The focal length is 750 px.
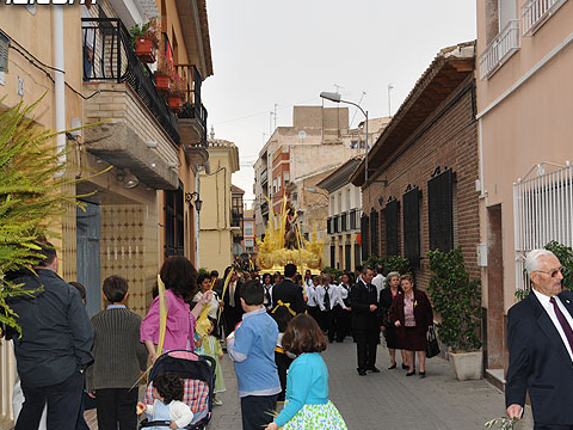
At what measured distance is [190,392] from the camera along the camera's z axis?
6045 mm

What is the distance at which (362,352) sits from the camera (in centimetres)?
1309

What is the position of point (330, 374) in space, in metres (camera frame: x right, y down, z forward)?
(0.77, 2.83, 13.17)

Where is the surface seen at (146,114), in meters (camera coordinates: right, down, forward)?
(-2.21, -1.59, 11.80)

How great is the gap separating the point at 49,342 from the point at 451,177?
1010cm

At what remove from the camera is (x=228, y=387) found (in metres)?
12.0

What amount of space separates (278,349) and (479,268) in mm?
5040

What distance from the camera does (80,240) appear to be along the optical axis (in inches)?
475

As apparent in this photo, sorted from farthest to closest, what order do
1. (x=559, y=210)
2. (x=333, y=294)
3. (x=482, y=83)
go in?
(x=333, y=294) → (x=482, y=83) → (x=559, y=210)

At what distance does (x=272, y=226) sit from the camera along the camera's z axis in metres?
37.3

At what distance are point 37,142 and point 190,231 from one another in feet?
71.3

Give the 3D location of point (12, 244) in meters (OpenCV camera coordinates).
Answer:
(-1.34, 0.14, 3.67)

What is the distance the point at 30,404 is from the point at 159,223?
1100 cm

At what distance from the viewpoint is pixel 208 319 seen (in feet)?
33.5

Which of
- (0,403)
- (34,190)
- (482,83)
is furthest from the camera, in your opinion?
(482,83)

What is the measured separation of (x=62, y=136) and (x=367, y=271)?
7.06 m

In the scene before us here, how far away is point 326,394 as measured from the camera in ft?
17.0

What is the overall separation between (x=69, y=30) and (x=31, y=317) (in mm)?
5247

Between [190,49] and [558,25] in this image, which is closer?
[558,25]

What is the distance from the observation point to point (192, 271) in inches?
282

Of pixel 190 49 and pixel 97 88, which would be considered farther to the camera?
pixel 190 49

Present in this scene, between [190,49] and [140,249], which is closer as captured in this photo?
[140,249]

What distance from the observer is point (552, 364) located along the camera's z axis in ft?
16.2
